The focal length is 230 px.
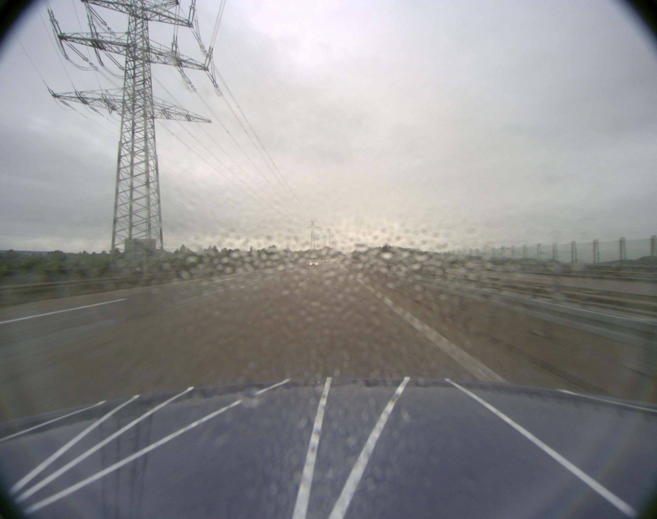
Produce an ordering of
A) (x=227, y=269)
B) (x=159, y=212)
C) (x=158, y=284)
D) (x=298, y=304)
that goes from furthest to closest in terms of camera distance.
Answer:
1. (x=159, y=212)
2. (x=227, y=269)
3. (x=158, y=284)
4. (x=298, y=304)

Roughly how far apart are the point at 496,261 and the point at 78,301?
45155 mm

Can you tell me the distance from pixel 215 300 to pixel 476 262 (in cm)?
4308

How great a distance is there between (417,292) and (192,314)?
8.63 m

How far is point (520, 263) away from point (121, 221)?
68044mm

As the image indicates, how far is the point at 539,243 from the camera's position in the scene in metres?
28.3

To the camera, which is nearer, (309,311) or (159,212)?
(309,311)

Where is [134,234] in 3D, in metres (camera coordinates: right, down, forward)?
(-42.34, -5.91, 50.15)

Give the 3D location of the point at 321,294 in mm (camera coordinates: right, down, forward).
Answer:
(-398, 1552, 10908)

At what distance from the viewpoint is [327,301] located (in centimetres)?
902

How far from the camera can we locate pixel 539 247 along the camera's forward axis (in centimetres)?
2834

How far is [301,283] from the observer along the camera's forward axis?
15.9 meters

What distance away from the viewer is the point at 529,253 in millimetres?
29602

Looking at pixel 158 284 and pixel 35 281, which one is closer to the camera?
pixel 35 281

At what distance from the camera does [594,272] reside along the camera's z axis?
21.1 m

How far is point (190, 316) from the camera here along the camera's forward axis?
741 centimetres

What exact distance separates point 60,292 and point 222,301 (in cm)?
1108

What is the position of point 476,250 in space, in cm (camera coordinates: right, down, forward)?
(2588, -202, 4066)

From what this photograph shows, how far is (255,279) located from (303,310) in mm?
14167

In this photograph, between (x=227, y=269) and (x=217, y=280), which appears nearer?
(x=217, y=280)

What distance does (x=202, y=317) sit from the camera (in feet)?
23.6

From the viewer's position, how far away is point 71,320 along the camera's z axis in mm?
7289

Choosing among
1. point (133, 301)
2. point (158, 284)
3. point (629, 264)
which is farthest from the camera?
point (629, 264)
